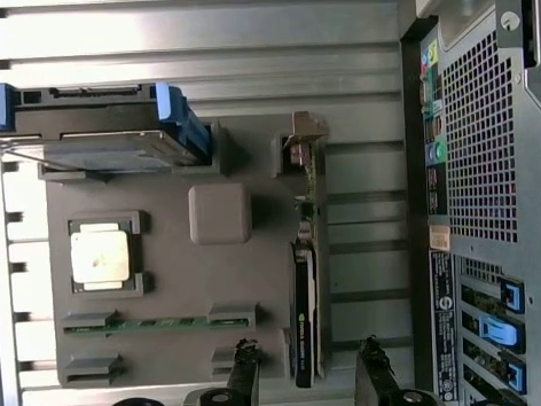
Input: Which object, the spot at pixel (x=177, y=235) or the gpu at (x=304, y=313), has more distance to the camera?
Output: spot at pixel (x=177, y=235)
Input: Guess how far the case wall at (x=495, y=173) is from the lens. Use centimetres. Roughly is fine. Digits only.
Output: 24
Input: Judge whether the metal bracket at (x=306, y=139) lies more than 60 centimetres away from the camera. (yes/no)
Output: no
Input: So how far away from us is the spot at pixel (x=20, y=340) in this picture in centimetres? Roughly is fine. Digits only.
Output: 36
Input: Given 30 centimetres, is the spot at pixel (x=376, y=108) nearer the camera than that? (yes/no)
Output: no
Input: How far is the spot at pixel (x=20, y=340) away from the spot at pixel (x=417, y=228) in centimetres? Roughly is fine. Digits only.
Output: 33
